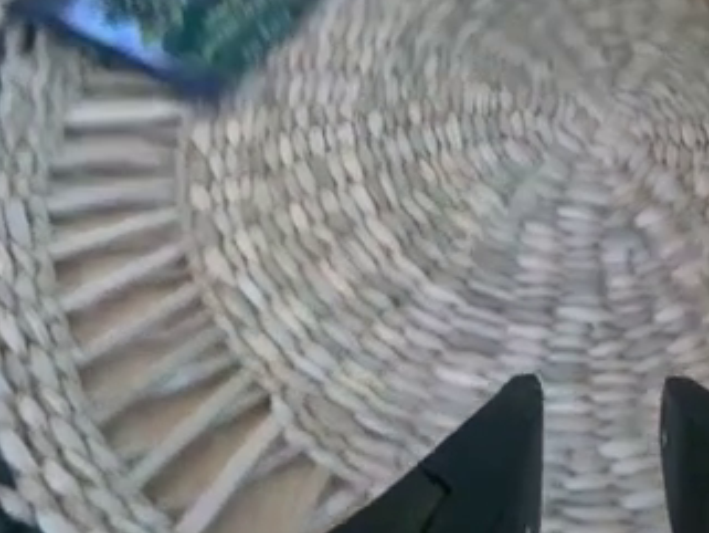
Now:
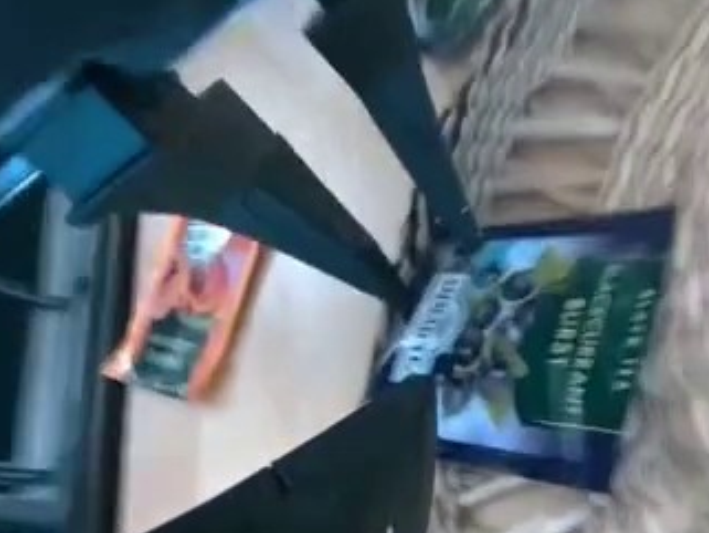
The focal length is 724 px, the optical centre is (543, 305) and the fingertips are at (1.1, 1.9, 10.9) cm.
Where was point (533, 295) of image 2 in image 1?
out of view
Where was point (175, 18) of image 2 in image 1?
out of view
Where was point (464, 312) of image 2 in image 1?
out of view
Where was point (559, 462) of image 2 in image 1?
[179, 76]
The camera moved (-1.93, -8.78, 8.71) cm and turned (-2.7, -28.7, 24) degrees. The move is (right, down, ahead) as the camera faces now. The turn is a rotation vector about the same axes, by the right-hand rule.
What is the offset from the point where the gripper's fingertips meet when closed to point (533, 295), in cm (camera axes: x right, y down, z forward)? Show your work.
Same point in image 1: out of view, so can't triangulate
Estimated depth ≈ 17.7 cm
Right of the camera = (x - centre x) * depth / focal length = (533 - 543) * 17.7 / 724 = -0.2 cm
Down from the camera = (y - centre y) * depth / focal length = (295 - 305) * 17.7 / 724 = -0.2 cm
Offset = (right, down, depth) - fingertips = (-0.2, -0.2, 17.7) - (1.1, 1.9, 10.9) = (-1.3, -2.1, 6.8) cm
Between the fingers? no
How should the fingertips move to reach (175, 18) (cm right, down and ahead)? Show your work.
Same point in image 1: out of view, so can't triangulate
Estimated depth ≈ 14.0 cm
Right of the camera = (x - centre x) * depth / focal length = (175 - 543) * 14.0 / 724 = -7.1 cm
Down from the camera = (y - centre y) * depth / focal length = (18 - 305) * 14.0 / 724 = -5.5 cm
Offset = (right, down, depth) - fingertips = (-7.1, -5.5, 14.0) - (1.1, 1.9, 10.9) = (-8.2, -7.4, 3.1) cm
Between the fingers? no
